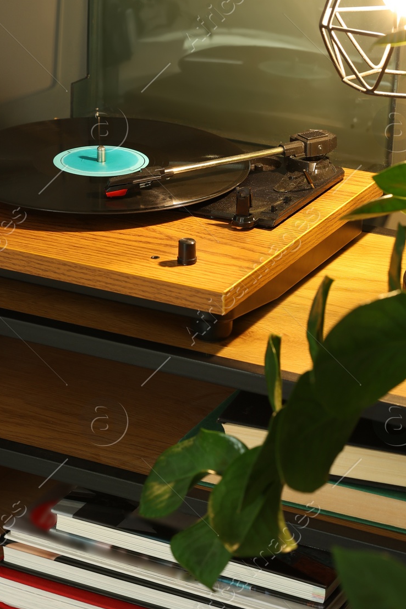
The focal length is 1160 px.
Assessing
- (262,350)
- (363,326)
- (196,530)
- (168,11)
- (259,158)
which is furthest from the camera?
(168,11)

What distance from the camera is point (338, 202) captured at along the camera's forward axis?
1242 millimetres

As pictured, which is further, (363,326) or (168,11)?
(168,11)

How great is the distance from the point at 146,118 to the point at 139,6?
157mm

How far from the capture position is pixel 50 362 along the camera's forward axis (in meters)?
1.42

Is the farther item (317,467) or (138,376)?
(138,376)

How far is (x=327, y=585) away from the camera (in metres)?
1.15

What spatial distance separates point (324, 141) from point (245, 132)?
24 centimetres

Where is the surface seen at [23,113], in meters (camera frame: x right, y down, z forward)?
(-0.27, -0.29, 1.73)

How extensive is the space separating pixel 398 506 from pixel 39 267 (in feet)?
1.31

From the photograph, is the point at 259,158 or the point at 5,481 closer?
the point at 259,158

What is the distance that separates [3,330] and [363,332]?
0.82 meters

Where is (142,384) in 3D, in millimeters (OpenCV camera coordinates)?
(-72, 94, 1379)

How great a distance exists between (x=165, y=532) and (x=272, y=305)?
0.27 m

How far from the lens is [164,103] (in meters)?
1.56

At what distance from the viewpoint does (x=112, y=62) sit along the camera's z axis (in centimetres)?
158

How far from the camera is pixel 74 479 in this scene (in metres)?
1.17

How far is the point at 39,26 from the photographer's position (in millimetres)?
1665

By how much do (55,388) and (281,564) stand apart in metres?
0.34

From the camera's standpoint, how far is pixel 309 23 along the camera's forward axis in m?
1.42

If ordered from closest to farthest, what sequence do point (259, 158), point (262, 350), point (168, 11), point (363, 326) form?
point (363, 326), point (262, 350), point (259, 158), point (168, 11)

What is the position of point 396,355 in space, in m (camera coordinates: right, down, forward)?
(0.06, 0.02, 0.37)

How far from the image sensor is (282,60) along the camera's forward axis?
57.4 inches
